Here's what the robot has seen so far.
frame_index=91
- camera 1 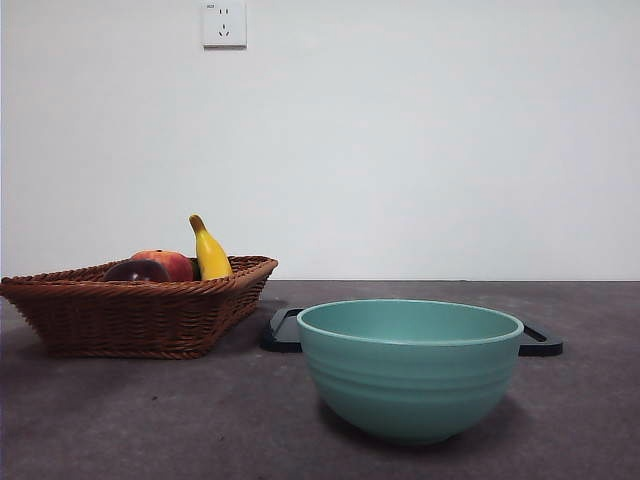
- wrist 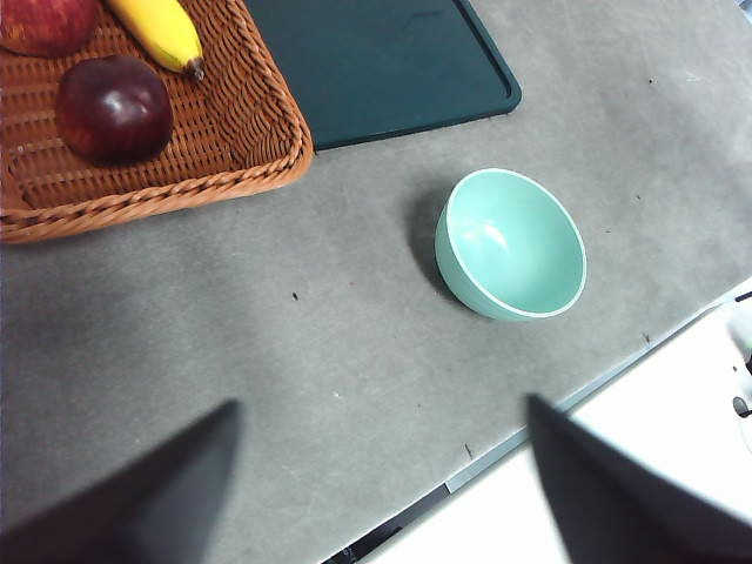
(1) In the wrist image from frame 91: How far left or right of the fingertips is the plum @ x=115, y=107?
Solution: 5.7 inches left
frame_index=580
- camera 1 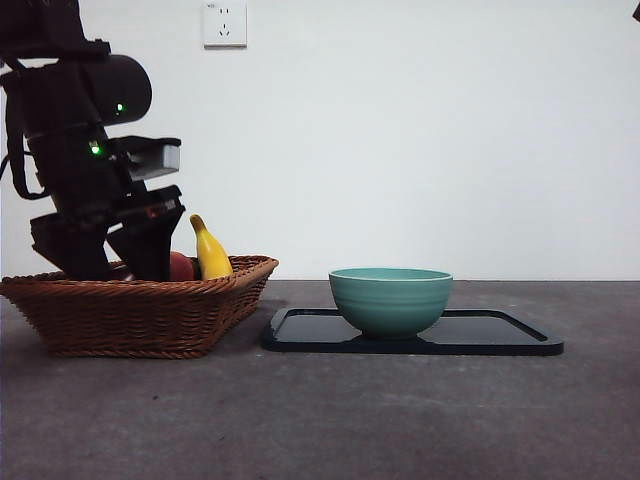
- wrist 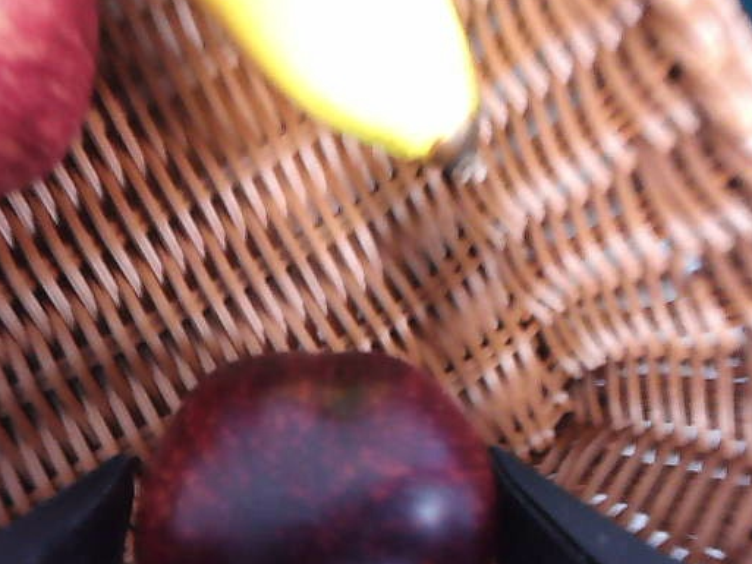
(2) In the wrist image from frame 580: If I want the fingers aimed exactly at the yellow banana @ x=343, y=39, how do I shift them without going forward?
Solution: 0.2 inches right and 2.9 inches up
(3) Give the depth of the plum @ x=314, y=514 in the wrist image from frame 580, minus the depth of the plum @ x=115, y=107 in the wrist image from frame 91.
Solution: -7.7 inches
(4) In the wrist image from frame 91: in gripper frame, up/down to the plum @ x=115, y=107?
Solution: 2.3 inches up
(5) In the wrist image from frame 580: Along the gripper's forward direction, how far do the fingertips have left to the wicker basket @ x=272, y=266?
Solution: approximately 1.6 inches
